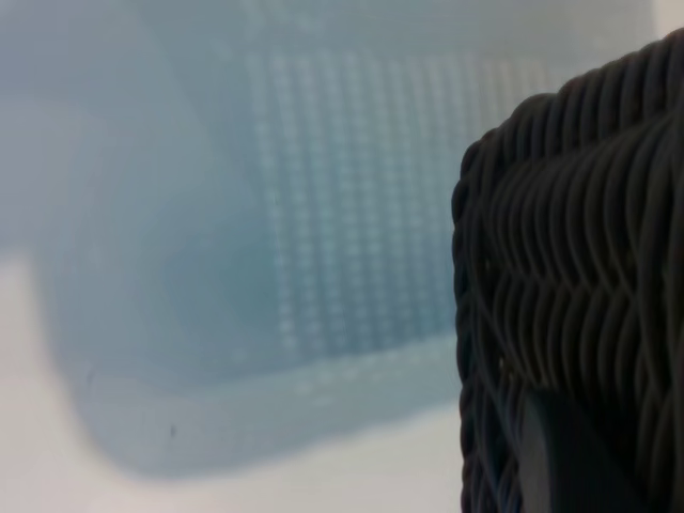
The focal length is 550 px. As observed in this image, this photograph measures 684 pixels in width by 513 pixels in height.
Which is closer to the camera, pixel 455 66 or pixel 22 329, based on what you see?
pixel 22 329

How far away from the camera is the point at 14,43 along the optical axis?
204 mm

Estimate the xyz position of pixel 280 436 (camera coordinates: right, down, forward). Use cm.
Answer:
(-3.0, 8.6, 24.6)

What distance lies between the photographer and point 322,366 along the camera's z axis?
25.9 cm

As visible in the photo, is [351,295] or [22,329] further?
[351,295]

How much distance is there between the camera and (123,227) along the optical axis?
0.219m

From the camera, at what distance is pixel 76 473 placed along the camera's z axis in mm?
204

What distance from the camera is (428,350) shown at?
28.6 cm

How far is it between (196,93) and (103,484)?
0.523 feet

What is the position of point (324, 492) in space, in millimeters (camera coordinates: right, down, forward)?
(-11, 115, 256)

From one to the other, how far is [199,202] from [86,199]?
1.70 inches

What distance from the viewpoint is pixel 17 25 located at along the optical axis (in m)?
0.205

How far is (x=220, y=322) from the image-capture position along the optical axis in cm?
23.6

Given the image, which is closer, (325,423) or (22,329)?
(22,329)

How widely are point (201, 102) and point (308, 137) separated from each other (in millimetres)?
51

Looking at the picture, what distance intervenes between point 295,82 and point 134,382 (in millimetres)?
149

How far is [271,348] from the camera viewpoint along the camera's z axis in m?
0.247
